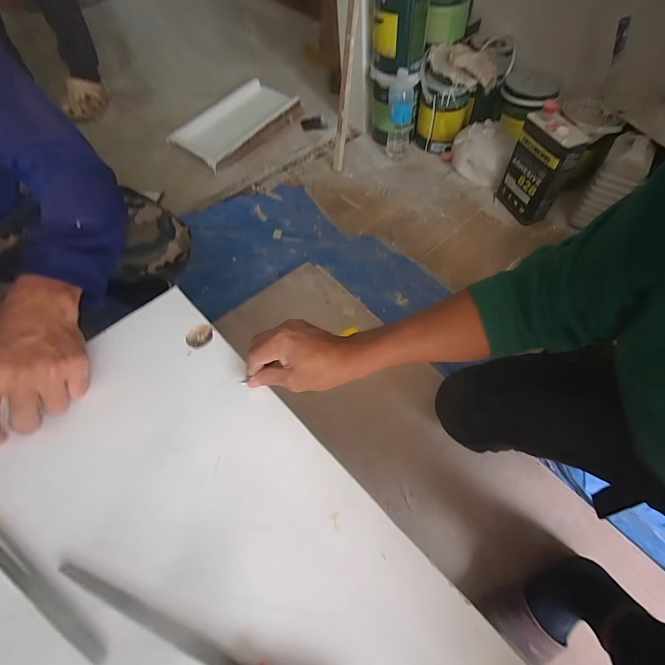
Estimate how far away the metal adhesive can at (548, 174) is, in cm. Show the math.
Opposite edges: (566, 119), (508, 211)
Actual span ≈ 31.2 cm
Span in pixels = √((566 − 508)² + (211 − 119)²) = 109 px
Focal length ≈ 320 px
Distance = focal length × actual span ÷ span in pixels = 320 × 31.2 ÷ 109 = 91.6 cm
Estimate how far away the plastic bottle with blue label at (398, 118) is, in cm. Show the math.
Opposite edges: (403, 68), (397, 158)
Actual span ≈ 29.5 cm
Span in pixels = √((403 − 397)² + (158 − 68)²) = 90 px
Distance = focal length × actual span ÷ span in pixels = 320 × 29.5 ÷ 90 = 104.9 cm
